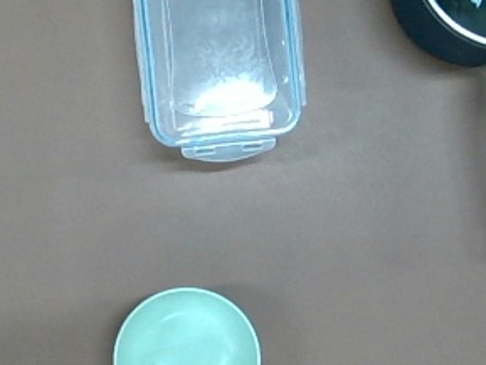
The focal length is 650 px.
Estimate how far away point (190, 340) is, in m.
0.628
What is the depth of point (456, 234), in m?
0.628
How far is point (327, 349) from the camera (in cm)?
63.8
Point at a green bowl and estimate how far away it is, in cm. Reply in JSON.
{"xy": [185, 350], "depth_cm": 62.8}
